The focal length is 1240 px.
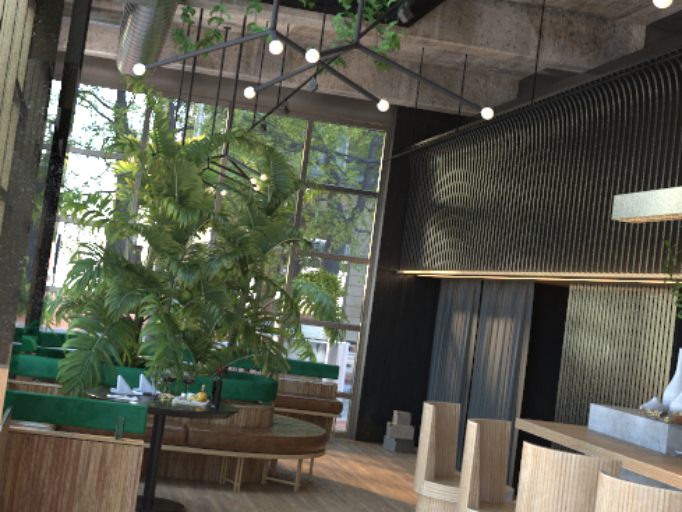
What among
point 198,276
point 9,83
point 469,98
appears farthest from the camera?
point 469,98

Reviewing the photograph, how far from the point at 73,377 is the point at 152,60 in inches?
121

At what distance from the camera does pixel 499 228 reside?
37.5 ft

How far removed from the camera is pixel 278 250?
1481 cm

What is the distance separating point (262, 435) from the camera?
9972 millimetres

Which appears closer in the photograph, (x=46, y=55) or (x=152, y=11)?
(x=46, y=55)

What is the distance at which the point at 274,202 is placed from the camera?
36.3 feet

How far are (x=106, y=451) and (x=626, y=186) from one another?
410 cm

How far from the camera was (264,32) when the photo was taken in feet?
19.6

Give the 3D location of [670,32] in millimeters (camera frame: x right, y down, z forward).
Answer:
(2848, -1938, 10710)

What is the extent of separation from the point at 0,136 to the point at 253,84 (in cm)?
862

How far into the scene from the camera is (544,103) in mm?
9406

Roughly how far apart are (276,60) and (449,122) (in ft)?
7.84

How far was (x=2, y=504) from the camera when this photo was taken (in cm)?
715

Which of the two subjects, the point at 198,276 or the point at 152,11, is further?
the point at 198,276

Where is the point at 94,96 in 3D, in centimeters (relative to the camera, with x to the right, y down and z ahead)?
(-290, -187, 1438)

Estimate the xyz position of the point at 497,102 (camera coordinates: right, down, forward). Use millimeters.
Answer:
(1822, -1800, 14455)

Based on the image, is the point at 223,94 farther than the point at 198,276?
Yes

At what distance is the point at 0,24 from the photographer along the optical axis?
6.20 metres

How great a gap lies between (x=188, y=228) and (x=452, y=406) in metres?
4.27

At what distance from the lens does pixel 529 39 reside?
11.0 m

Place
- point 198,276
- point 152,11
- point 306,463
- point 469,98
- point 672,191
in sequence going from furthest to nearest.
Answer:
point 469,98, point 306,463, point 198,276, point 152,11, point 672,191

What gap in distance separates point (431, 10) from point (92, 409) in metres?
4.55
